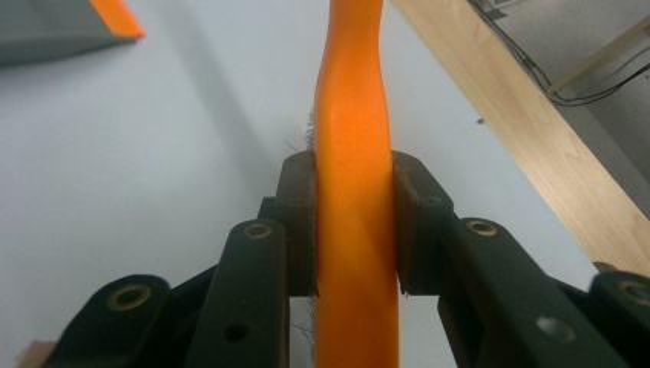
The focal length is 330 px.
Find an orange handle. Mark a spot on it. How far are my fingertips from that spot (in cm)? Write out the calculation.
Where the fingertips would meet: at (350, 203), depth ≈ 11.2 cm
Orange handle: at (354, 324), depth ≈ 8.4 cm
Ahead = object depth - fingertip depth = 8.4 - 11.2 = -2.8 cm
Right of the fingertips ≈ -0.1 cm
Down from the fingertips ≈ 2.9 cm
Distance = √(ahead² + right² + down²) = √((-2.8)² + (-0.1)² + 2.9²) = 4.0 cm
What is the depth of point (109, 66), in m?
0.18
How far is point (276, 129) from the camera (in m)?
0.20
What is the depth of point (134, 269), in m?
0.15
